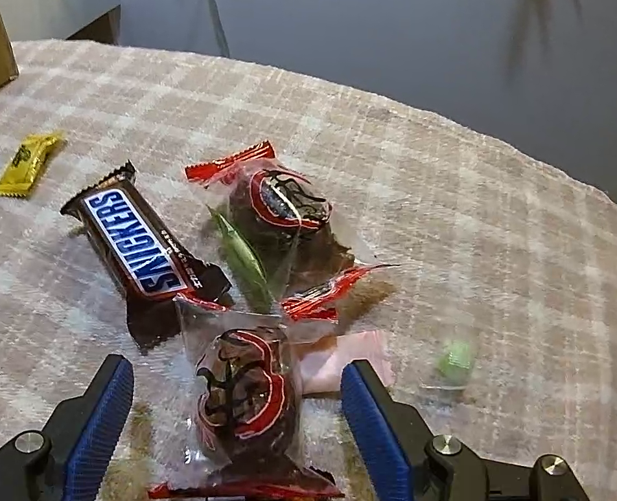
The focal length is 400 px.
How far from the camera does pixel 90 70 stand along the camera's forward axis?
0.771ft

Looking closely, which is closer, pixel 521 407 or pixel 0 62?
pixel 521 407

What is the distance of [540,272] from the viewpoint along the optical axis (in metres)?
0.186

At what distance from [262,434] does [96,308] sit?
9.0 centimetres

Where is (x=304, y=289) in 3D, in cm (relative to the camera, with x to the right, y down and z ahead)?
(-0.1, 1.3, 13.9)

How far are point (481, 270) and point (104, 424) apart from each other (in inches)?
6.68

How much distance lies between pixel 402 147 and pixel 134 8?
0.679 metres

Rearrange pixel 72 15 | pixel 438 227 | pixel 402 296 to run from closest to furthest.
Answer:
pixel 402 296, pixel 438 227, pixel 72 15

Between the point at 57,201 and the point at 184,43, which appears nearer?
the point at 57,201

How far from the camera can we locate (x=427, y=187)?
0.206 m

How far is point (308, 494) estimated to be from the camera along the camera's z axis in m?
0.101

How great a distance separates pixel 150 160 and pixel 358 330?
131mm

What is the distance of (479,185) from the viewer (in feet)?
0.704

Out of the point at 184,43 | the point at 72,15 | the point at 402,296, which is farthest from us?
the point at 184,43

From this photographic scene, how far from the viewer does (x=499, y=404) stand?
0.469ft

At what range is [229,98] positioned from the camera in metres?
0.227

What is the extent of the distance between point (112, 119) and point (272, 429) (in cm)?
19.6

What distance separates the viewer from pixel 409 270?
17.4 centimetres

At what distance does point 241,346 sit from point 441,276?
107 mm

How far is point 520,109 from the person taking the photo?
0.582 m

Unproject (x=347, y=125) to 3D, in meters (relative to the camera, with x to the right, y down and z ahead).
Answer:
(0.024, -0.072, 0.225)

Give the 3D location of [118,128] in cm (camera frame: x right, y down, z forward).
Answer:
(-10.6, -7.1, 20.1)

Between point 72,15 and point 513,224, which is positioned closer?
point 513,224
